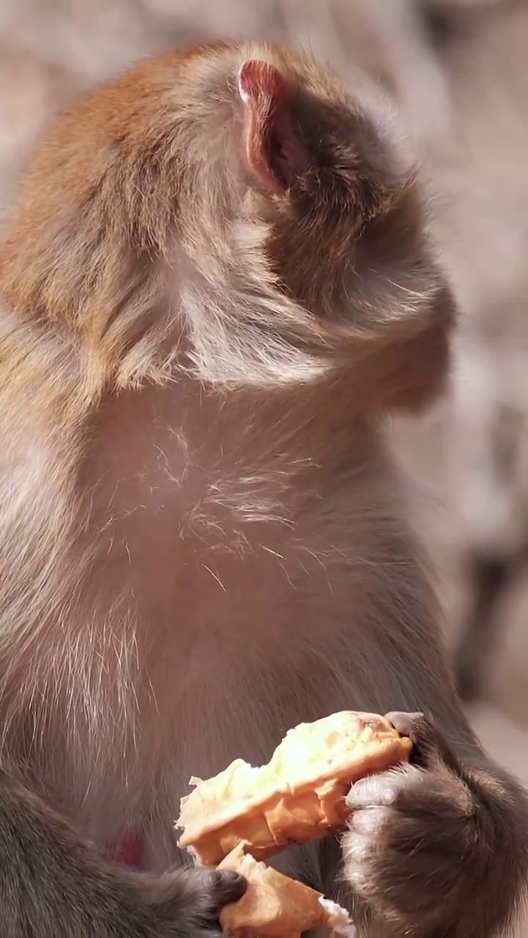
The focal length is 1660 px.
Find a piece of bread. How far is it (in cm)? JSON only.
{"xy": [287, 788], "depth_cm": 50.1}
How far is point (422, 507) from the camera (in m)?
0.668
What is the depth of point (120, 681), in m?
0.581
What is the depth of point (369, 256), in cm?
59.1
